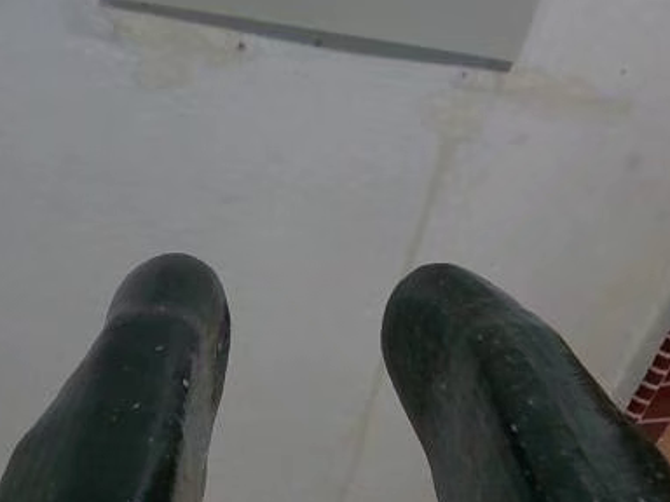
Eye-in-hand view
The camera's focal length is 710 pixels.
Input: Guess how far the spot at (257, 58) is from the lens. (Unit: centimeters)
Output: 46.5 cm from the camera.
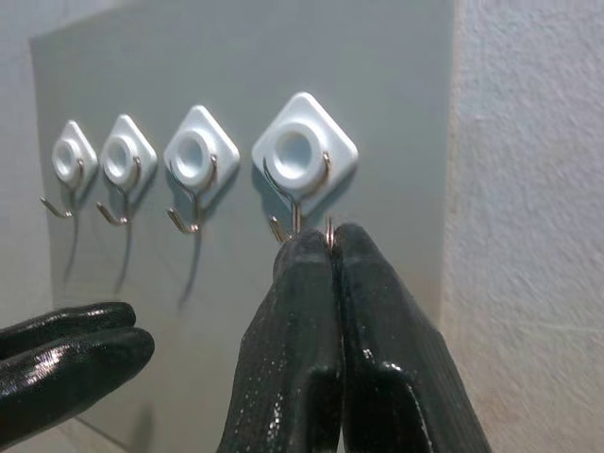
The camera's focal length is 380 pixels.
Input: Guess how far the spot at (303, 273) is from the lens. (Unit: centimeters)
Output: 7.2 cm from the camera.
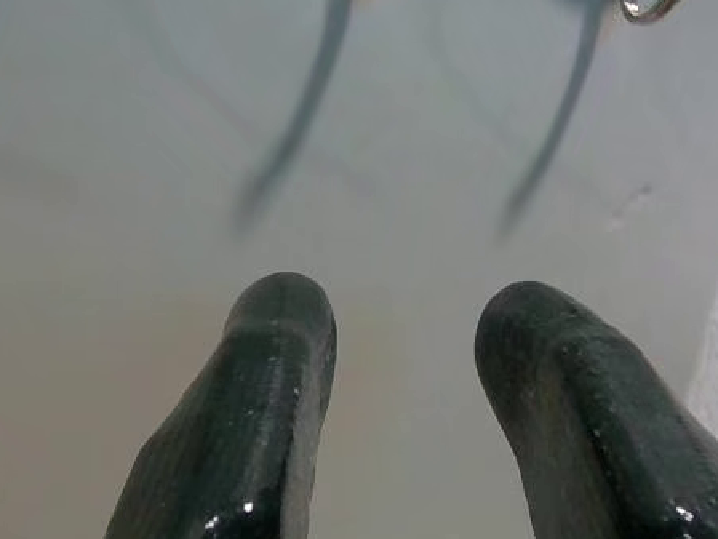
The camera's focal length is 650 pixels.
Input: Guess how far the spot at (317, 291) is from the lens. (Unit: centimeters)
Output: 9.9 cm from the camera.
